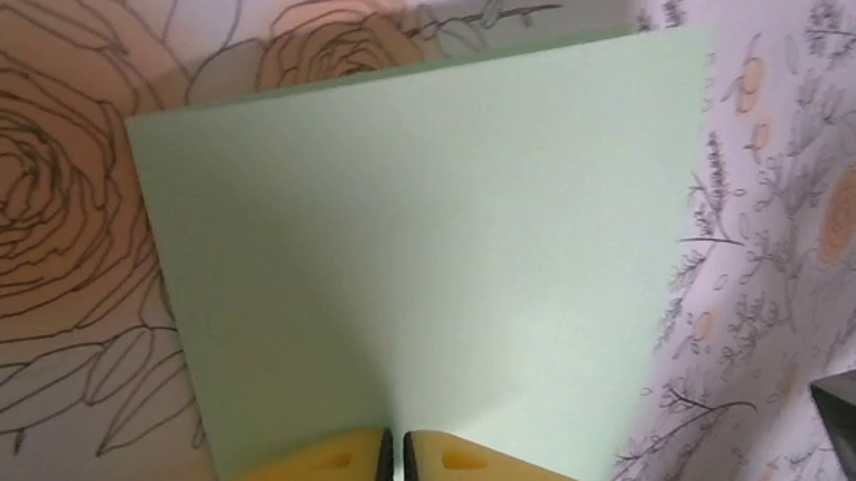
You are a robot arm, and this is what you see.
Question: In the wrist camera image, what side-to-side and up-down translation aligns the tool tip with the paper @ (410, 249) (m)?
Answer: right: 0.001, then up: 0.034

